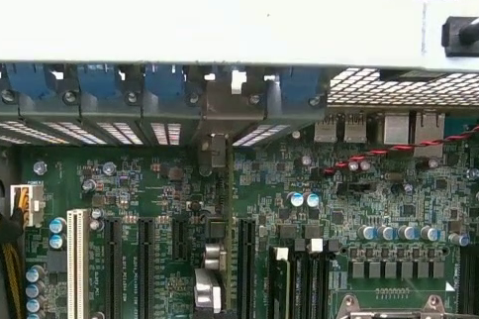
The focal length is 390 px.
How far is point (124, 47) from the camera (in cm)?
8.7
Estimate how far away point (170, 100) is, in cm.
12.7
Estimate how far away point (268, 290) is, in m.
0.246
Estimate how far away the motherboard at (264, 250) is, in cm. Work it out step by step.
Physical span ≈ 28.2 cm
Opposite edges: (25, 238), (470, 261)
Span in the image = √((470 − 25)² + (261 − 238)²) = 446 px
Depth = focal length × physical span / span in the image = 390 × 28.2 / 446 = 24.7 cm
